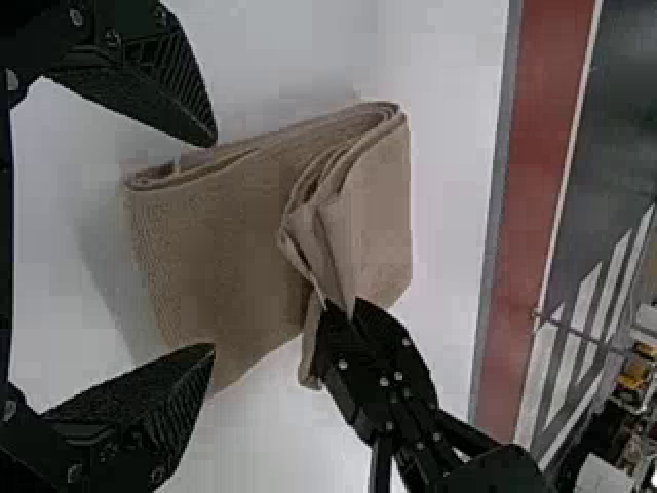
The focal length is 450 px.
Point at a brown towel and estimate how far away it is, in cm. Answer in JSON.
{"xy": [218, 218], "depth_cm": 28.3}
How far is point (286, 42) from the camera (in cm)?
30.0
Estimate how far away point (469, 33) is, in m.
0.441
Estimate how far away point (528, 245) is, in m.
2.927
